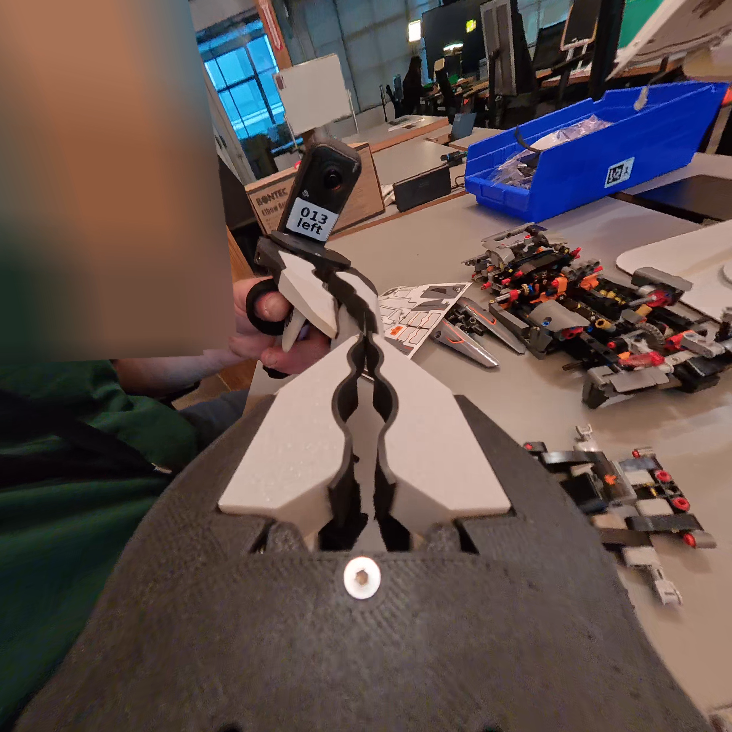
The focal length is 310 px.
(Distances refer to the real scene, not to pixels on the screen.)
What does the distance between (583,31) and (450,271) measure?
3048 mm

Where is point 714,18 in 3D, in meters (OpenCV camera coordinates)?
(0.288, -0.287, 0.254)

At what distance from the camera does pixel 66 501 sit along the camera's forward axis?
0.645ft

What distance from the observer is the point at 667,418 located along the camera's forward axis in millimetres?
218

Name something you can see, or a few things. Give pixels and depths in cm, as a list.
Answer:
- sticker sheet (416, 313): 37.3 cm
- grey desk (515, 400): 26.4 cm
- blue bin (586, 158): 43.9 cm
- small black sub-assembly (618, 499): 16.8 cm
- long car chassis (594, 317): 26.0 cm

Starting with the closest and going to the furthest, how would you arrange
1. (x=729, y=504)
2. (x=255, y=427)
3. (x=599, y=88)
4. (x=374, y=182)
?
(x=255, y=427), (x=729, y=504), (x=374, y=182), (x=599, y=88)

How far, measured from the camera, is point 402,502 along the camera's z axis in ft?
0.233

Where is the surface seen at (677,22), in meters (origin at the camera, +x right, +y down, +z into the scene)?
(0.279, -0.308, 0.275)

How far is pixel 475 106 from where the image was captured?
11.992 feet

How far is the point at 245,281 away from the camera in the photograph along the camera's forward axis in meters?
0.257

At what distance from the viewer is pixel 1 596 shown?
156 millimetres

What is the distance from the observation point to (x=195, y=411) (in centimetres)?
48.2

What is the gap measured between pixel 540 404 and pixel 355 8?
286.52 inches

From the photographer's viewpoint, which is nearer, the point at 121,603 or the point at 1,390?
the point at 121,603

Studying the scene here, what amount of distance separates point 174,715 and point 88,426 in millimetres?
266

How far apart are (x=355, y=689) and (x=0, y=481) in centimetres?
26.0

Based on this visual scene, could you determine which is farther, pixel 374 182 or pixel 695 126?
pixel 374 182

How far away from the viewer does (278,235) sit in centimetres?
25.5
